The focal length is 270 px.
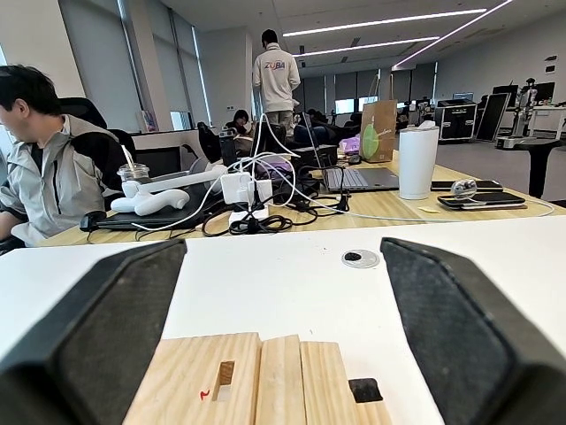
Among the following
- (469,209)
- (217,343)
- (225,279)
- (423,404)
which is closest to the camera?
(423,404)

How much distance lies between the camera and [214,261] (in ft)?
1.510

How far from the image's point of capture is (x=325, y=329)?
292mm

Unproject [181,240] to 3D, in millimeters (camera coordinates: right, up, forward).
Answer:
(-36, -4, 97)

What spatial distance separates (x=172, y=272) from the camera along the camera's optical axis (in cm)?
8.8

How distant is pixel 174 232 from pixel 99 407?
0.613m

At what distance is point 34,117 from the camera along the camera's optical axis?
852mm

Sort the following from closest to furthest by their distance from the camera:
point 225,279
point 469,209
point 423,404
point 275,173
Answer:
point 423,404 → point 225,279 → point 469,209 → point 275,173

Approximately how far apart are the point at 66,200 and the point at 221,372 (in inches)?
39.75

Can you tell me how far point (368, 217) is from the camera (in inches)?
23.88

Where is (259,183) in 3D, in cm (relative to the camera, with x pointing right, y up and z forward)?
(-5.5, 11.3, 65.8)

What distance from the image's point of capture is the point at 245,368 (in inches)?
8.72

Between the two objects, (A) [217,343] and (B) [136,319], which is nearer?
(B) [136,319]

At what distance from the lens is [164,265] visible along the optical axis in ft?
0.277

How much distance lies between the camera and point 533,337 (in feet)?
0.159

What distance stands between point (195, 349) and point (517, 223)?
0.571 meters

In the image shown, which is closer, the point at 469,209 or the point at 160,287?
the point at 160,287

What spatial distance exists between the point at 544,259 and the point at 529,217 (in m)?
0.195

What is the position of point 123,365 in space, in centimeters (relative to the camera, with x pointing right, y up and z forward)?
(-3.8, -3.3, 6.5)

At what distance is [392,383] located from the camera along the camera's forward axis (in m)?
0.226

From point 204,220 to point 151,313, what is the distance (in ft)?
2.051

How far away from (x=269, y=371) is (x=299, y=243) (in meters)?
0.298

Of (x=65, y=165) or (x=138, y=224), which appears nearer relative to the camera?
(x=138, y=224)
